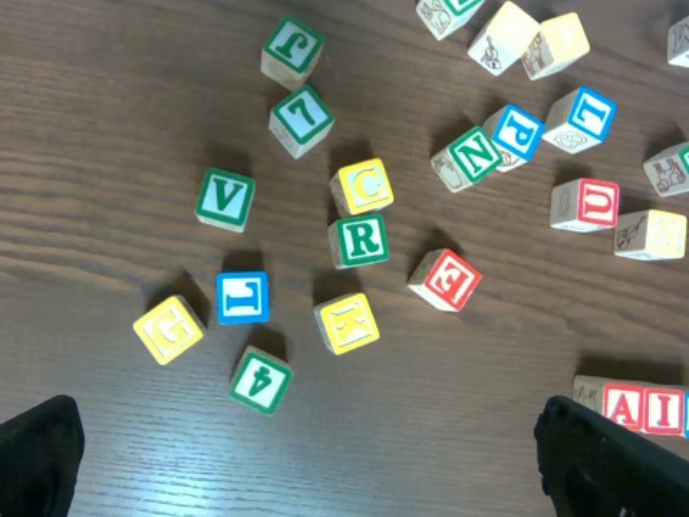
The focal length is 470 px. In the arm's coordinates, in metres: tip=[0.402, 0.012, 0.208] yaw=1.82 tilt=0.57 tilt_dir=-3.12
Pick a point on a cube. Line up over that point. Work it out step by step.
Cube: pixel (299, 115)
Spot straight below the gripper: (257, 346)
Error right in the picture: about 0.022 m
Error up in the picture: about 0.142 m
Picture right, in the arm's axes = (cos(yaw), sin(yaw)) = (cos(1.82), sin(1.82)) = (-0.247, 0.969)
Picture up, in the arm's axes = (-sin(yaw), cos(yaw)) = (-0.969, -0.247)
Move = error right * picture right + error up * picture up = 0.022 * (-0.247, 0.969) + 0.142 * (-0.969, -0.247) = (-0.143, -0.014) m
Goal = tip + move = (0.402, 0.012) + (-0.143, -0.014) = (0.259, -0.002) m
Length of the move = sqrt((-0.143)^2 + (-0.014)^2) = 0.144 m
Lined up before the move (within 0.02 m)? 0.144 >= 0.02, so no
